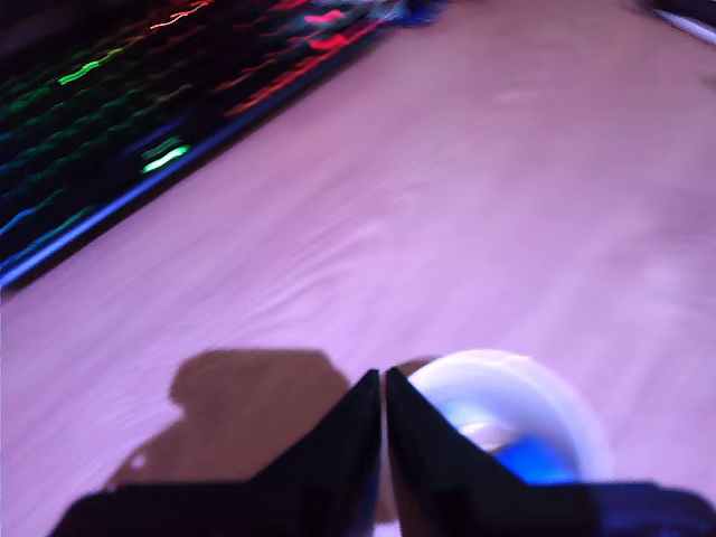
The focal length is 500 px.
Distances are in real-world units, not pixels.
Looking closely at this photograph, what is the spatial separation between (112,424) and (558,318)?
0.264 meters

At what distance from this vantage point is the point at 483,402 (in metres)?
0.248

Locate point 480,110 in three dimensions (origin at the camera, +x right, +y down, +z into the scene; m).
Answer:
(0.094, -0.129, 0.400)

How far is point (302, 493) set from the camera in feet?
0.181

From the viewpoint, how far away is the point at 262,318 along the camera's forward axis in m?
0.306

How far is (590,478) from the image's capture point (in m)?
0.200

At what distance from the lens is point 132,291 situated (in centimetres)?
31.1

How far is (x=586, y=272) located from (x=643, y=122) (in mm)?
156

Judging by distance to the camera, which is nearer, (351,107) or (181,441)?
(181,441)

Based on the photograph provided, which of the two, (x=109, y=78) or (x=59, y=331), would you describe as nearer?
(x=59, y=331)

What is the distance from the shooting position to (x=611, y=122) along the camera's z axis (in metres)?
0.398

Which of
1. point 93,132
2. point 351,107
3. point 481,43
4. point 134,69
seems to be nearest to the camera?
point 93,132

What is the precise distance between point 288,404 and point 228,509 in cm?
23.2

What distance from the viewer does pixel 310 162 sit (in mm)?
367

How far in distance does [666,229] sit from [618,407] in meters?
0.139

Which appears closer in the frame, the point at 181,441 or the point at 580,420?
the point at 580,420

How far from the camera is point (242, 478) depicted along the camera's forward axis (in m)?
0.257

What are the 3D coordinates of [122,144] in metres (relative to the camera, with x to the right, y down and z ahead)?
(-0.149, -0.080, 0.317)

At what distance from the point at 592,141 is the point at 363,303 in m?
0.225

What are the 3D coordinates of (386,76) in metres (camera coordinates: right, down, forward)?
(0.021, -0.161, 0.414)

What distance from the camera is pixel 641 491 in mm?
53

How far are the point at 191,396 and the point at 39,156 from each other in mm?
175

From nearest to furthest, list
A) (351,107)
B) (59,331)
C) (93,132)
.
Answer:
1. (59,331)
2. (93,132)
3. (351,107)
